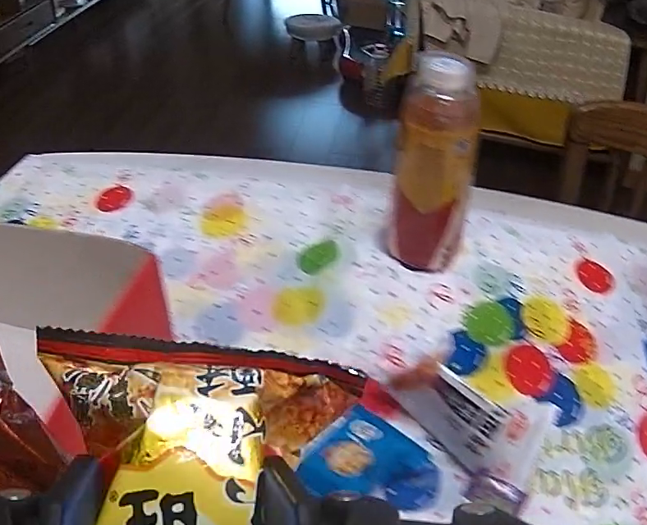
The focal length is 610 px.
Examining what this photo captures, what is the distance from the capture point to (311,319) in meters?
0.490

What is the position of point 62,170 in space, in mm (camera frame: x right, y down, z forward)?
(-300, -114, 668)

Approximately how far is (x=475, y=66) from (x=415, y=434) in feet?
5.575

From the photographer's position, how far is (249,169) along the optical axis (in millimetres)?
668

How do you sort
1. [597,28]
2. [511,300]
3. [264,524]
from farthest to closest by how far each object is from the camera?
1. [597,28]
2. [511,300]
3. [264,524]

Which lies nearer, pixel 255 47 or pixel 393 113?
pixel 393 113

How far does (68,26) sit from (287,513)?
3.922 meters

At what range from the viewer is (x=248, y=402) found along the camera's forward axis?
14.7cm

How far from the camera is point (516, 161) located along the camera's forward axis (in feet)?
6.818

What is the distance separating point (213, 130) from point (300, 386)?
2.223 metres

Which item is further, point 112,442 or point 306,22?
point 306,22

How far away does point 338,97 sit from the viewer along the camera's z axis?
254.3cm

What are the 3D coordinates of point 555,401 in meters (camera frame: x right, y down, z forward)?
(0.182, 0.099, 0.438)

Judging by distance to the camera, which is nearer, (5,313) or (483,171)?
(5,313)

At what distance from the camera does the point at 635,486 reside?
38.0 centimetres

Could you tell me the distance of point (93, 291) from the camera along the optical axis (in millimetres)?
421

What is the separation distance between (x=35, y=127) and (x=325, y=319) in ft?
7.438

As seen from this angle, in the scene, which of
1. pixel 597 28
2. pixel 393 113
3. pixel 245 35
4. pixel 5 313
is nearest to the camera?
pixel 5 313

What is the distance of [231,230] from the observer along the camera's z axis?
579 millimetres

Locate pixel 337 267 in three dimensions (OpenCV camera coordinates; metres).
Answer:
(0.013, 0.005, 0.542)

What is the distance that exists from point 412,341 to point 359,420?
0.113 m

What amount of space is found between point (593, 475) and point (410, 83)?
1.054 feet

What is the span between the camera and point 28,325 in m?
0.461
